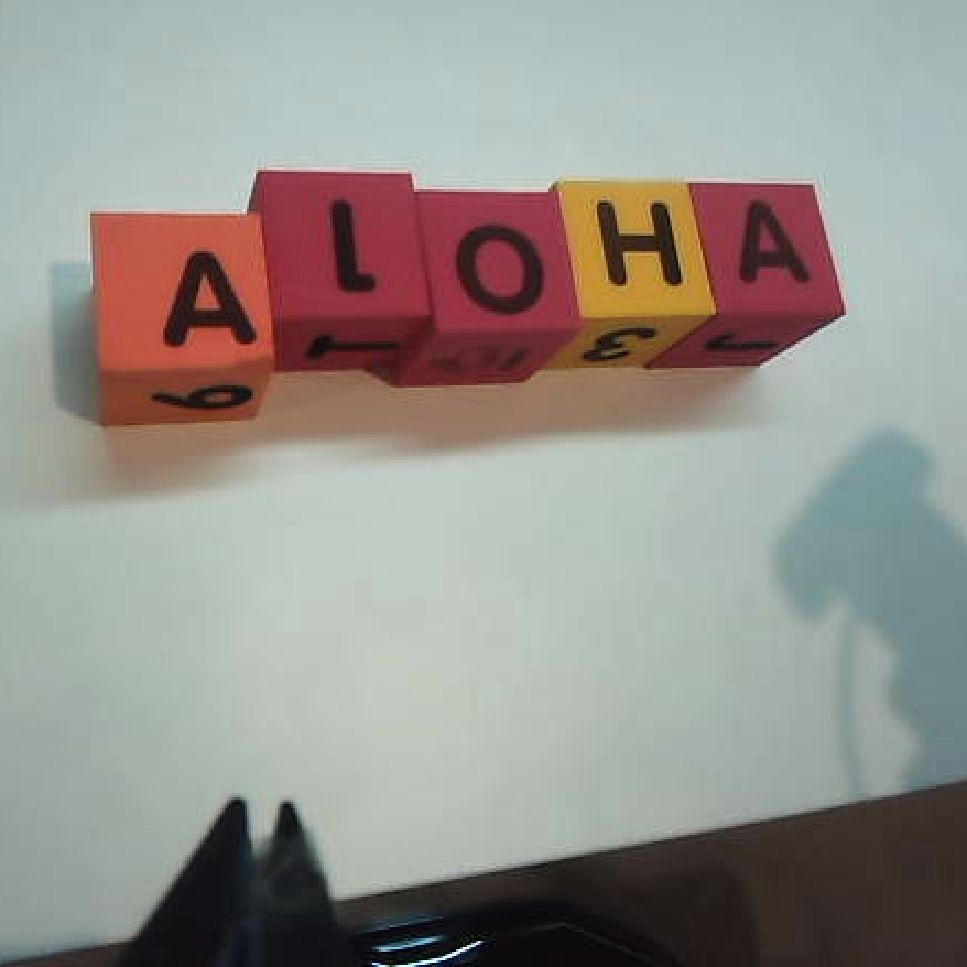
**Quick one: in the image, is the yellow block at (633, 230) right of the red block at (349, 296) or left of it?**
right

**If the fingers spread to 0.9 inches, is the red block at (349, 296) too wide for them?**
yes

